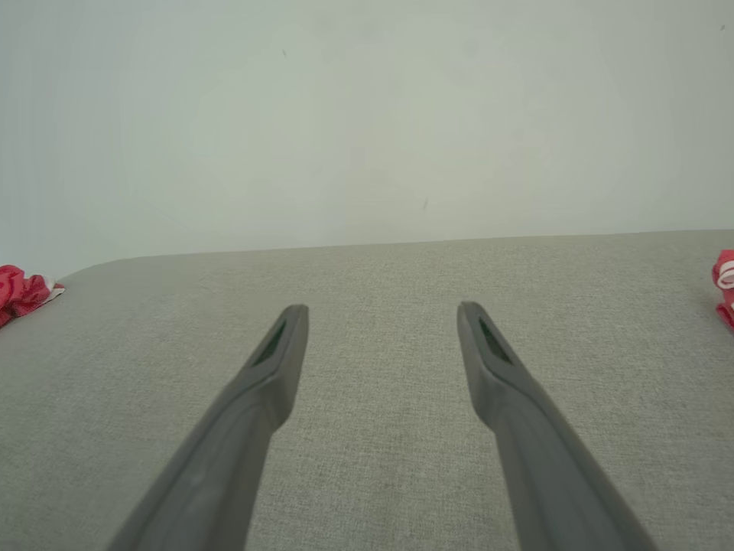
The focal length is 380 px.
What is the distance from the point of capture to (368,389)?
243 mm

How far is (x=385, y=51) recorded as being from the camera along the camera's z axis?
21.06 inches

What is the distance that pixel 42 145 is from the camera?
76.5 cm

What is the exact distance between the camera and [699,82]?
0.442 meters

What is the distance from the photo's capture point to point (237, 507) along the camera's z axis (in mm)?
64

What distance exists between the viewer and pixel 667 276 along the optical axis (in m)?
0.296

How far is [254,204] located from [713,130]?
2.302 feet

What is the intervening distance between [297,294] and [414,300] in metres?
0.117

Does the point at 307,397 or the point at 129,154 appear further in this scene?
the point at 129,154

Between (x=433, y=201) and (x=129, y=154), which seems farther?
(x=129, y=154)

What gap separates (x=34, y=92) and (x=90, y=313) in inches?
22.37

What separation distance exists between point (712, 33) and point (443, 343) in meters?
0.517

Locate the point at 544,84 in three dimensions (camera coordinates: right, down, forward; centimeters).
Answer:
(23.6, -25.5, 49.7)

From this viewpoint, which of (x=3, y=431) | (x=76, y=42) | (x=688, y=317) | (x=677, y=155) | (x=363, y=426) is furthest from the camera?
(x=76, y=42)

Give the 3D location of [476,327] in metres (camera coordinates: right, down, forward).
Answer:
(0.029, 0.013, 0.096)

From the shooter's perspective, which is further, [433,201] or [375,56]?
[433,201]

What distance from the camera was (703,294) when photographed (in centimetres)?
26.7

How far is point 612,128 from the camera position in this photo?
49.5 centimetres

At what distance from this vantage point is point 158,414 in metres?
0.261

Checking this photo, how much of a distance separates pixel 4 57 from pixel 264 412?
3.222 feet

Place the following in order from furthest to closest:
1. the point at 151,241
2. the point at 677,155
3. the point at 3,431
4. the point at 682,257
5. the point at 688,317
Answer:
1. the point at 151,241
2. the point at 677,155
3. the point at 682,257
4. the point at 3,431
5. the point at 688,317

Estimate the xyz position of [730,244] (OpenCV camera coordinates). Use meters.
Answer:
(0.366, -0.033, 0.345)

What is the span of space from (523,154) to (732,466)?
1.550 feet
